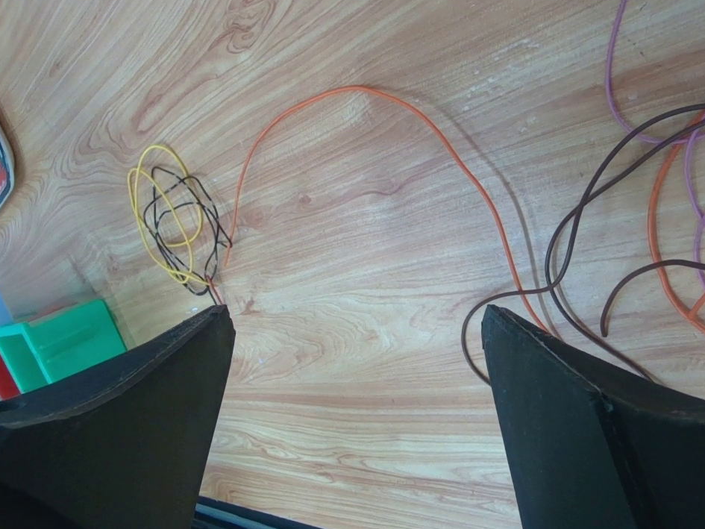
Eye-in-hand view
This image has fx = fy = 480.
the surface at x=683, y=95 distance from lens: 16 centimeters
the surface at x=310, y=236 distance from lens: 29 centimeters
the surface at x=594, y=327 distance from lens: 21 centimeters
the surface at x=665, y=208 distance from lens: 18 centimeters
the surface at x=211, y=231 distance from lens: 35 centimeters
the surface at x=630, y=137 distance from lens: 16 centimeters
